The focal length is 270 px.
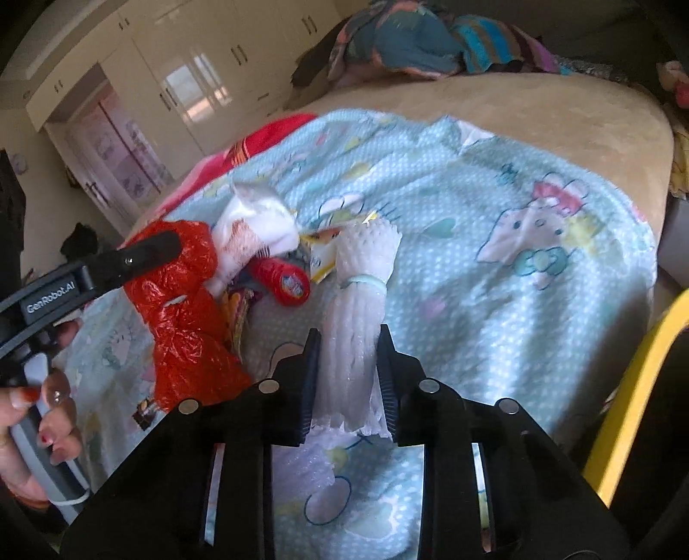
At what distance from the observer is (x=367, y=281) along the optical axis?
136 mm

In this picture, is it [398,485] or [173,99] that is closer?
[398,485]

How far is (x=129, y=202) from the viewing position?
8.172 ft

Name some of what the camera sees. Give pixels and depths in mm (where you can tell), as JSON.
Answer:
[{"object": "white foam net sleeve", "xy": [359, 302]}, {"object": "yellow-and-white sachet", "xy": [322, 254], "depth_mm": 212}, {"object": "yellow bin", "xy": [633, 365]}, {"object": "red round-ended tube", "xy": [286, 279], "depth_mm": 197}]

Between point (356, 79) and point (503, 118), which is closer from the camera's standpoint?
point (503, 118)

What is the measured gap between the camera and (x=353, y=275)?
141 millimetres

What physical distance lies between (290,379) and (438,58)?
1.007 meters

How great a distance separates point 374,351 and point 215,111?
109.91 inches

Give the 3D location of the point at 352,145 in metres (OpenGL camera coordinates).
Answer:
(0.012, 0.199, -0.376)

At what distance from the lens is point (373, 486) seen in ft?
0.331

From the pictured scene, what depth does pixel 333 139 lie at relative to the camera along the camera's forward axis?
16.56 inches

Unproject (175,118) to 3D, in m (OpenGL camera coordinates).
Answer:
(-1.623, 1.494, -1.829)

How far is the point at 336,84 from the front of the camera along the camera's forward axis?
1253 millimetres

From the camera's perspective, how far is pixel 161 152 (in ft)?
6.355

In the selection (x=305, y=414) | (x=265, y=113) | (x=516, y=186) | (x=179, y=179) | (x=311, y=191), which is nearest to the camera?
(x=305, y=414)

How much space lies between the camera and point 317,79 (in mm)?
1168

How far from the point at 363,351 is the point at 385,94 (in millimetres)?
894

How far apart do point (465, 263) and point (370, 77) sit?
52.92 inches
